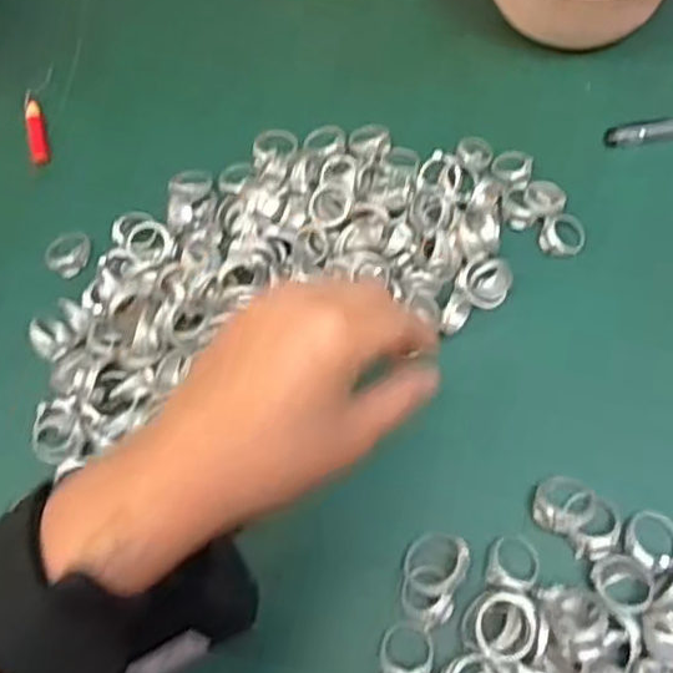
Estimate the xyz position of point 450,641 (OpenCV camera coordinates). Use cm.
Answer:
(5.1, 12.2, 36.4)

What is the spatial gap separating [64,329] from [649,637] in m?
0.318

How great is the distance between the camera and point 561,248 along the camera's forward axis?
41.1cm

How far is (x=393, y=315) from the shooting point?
0.288 metres

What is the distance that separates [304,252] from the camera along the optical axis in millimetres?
439

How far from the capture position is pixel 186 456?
0.850 ft

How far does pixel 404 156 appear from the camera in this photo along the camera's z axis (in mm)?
450

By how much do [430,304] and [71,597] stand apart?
0.727 feet

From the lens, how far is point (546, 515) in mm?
361

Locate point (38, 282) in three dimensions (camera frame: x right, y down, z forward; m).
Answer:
(-0.171, -0.037, 0.474)

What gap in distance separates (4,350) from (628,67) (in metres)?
0.411

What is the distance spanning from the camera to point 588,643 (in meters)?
0.321

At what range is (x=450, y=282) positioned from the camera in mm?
414

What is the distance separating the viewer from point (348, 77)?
500mm

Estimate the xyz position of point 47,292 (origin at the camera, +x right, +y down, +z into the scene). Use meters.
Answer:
(-0.164, -0.031, 0.472)
